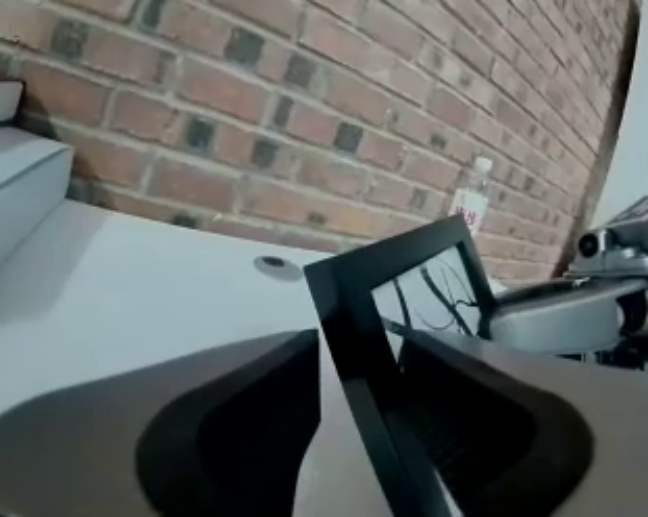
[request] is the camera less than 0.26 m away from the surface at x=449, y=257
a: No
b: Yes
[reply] b
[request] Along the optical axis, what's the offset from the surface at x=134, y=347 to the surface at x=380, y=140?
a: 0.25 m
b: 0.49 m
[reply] a
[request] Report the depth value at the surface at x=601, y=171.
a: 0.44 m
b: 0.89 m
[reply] b
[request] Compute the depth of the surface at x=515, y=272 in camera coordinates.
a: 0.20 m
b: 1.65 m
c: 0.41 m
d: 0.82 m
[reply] d
